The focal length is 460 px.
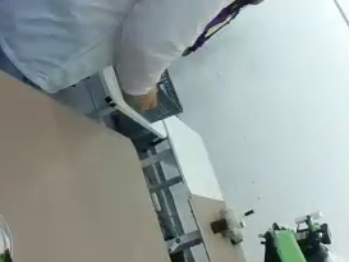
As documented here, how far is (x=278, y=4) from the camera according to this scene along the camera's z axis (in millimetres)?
5161

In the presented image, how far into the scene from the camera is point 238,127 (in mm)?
5066

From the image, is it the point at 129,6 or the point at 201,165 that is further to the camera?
the point at 201,165

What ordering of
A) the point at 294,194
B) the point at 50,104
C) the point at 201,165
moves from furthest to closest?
the point at 294,194 > the point at 201,165 > the point at 50,104

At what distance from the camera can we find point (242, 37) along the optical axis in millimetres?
5243

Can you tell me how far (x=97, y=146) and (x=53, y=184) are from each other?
0.958 ft

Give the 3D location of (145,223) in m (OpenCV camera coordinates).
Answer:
(-0.075, 0.243, 1.201)

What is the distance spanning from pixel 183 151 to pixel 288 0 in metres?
2.828

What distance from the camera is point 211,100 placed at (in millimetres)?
5229

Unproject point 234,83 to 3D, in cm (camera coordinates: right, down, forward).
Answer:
(68.5, -53.1, 518.3)

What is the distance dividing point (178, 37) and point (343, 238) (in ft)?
13.253

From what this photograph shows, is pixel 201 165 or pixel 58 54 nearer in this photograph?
pixel 58 54

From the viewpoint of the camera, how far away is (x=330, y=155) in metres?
4.662

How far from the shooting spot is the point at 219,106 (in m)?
5.187

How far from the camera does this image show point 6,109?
2.476ft

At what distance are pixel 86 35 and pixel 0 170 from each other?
0.439 m

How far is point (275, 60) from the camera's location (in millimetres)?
5066

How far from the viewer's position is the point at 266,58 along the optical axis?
510.9 cm

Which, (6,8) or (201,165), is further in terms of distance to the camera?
(201,165)

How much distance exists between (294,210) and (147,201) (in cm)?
367.9

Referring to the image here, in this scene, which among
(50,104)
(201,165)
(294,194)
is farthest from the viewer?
(294,194)

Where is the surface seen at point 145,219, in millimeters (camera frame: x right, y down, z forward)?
(-76, 235, 1213)

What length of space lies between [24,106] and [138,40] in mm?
296
